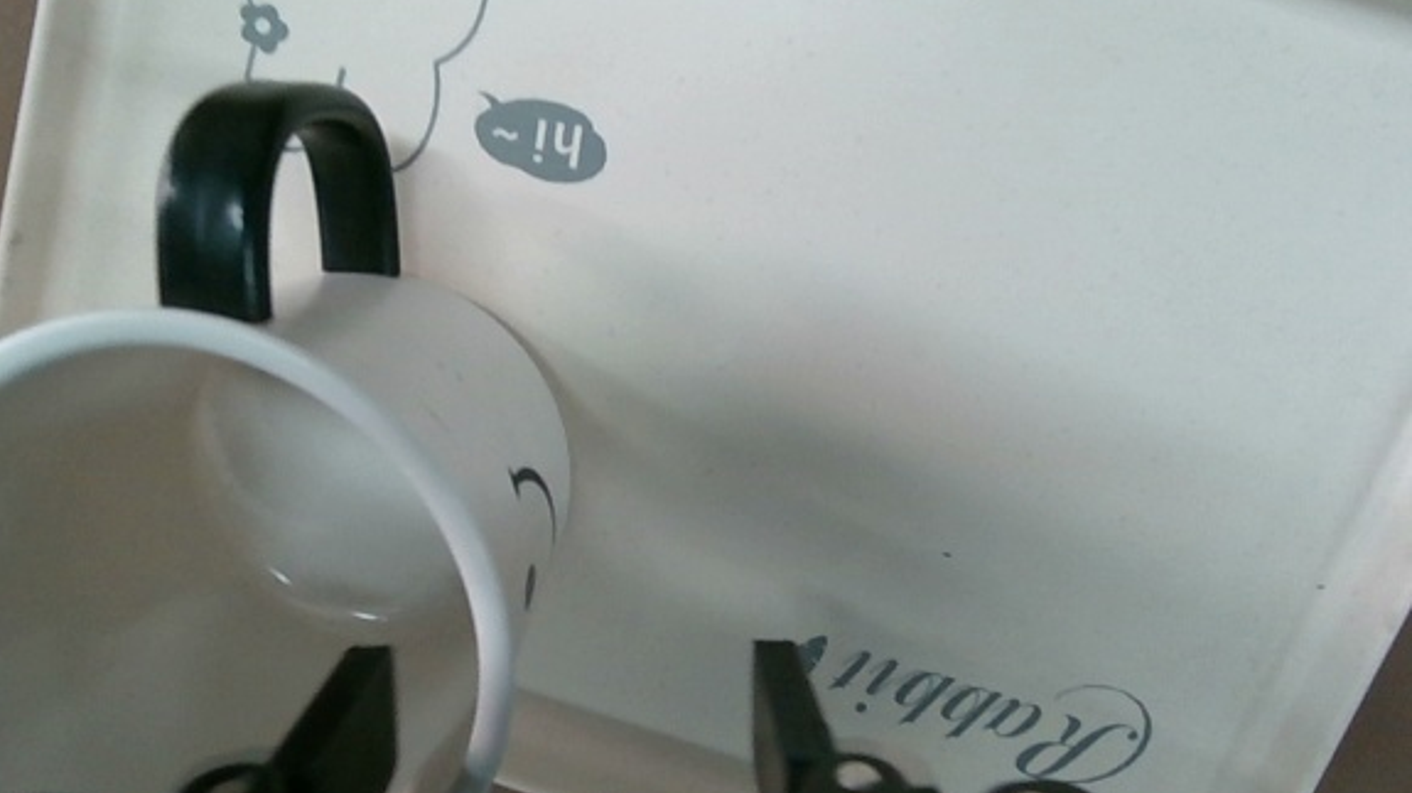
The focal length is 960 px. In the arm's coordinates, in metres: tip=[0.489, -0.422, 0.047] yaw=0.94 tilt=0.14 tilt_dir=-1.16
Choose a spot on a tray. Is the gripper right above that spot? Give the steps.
Tray: pixel (924, 177)
Where the gripper would land: (605, 554)
Error right in the picture: about 0.069 m
Error up in the picture: about 0.082 m
Picture right, in the arm's axes = (cos(yaw), sin(yaw)) = (cos(0.94), sin(0.94)) = (0.590, 0.808)
Picture up, in the arm's axes = (-sin(yaw), cos(yaw)) = (-0.808, 0.590)
Move = error right * picture right + error up * picture up = 0.069 * (0.590, 0.808) + 0.082 * (-0.808, 0.590) = (-0.026, 0.104) m
Target = tip + move = (0.489, -0.422) + (-0.026, 0.104) = (0.463, -0.318) m
Distance to move = sqrt((-0.026)^2 + 0.104^2) = 0.107 m
Lined up (within 0.02 m)? 0.107 >= 0.02, so no
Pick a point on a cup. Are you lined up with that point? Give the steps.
Cup: pixel (138, 521)
Where the gripper would land: (605, 554)
Error right in the picture: about -0.088 m
Error up in the picture: about 0.022 m
Picture right, in the arm's axes = (cos(yaw), sin(yaw)) = (cos(0.94), sin(0.94)) = (0.590, 0.808)
Picture up, in the arm's axes = (-sin(yaw), cos(yaw)) = (-0.808, 0.590)
Move = error right * picture right + error up * picture up = -0.088 * (0.590, 0.808) + 0.022 * (-0.808, 0.590) = (-0.070, -0.058) m
Target = tip + move = (0.489, -0.422) + (-0.070, -0.058) = (0.419, -0.480) m
Distance to move = sqrt((-0.070)^2 + (-0.058)^2) = 0.091 m
Lined up (within 0.02 m)? 0.091 >= 0.02, so no
